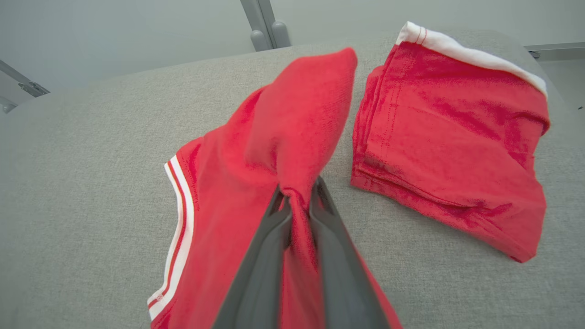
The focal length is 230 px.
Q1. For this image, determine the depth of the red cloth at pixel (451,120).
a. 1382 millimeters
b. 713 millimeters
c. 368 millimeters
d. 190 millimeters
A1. d

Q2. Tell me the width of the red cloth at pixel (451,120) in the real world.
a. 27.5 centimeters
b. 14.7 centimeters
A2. b

